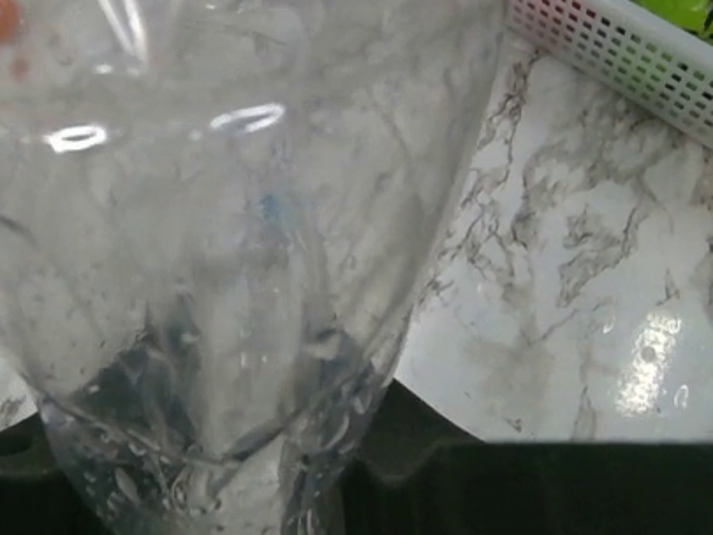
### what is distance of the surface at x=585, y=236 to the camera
0.464 meters

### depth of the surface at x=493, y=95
0.506 meters

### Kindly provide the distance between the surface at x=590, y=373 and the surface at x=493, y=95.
0.206 meters

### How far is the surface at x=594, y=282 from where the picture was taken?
0.452 meters

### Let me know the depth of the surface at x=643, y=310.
0.445 meters

